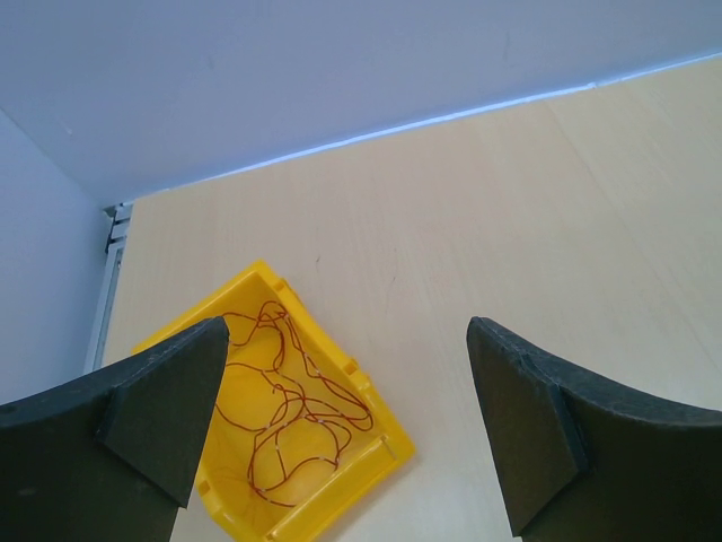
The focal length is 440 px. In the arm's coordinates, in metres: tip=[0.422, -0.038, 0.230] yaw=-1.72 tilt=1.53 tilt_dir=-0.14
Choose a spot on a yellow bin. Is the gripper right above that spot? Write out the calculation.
Yellow bin: pixel (305, 435)
Where the gripper would land: (405, 463)
Offset right in the picture ≈ -0.078 m
Offset up in the picture ≈ 0.031 m
Picture right, in the arm's axes = (cos(yaw), sin(yaw)) = (cos(-1.72), sin(-1.72)) = (-0.149, -0.989)
Picture up, in the arm's axes = (-sin(yaw), cos(yaw)) = (0.989, -0.149)
Move = offset right * picture right + offset up * picture up = -0.078 * (-0.149, -0.989) + 0.031 * (0.989, -0.149) = (0.042, 0.073) m
Goal = tip + move = (0.422, -0.038) + (0.042, 0.073) = (0.464, 0.035) m
Distance to move = sqrt(0.042^2 + 0.073^2) = 0.084 m
Lined up (within 0.02 m)? 0.084 >= 0.02, so no
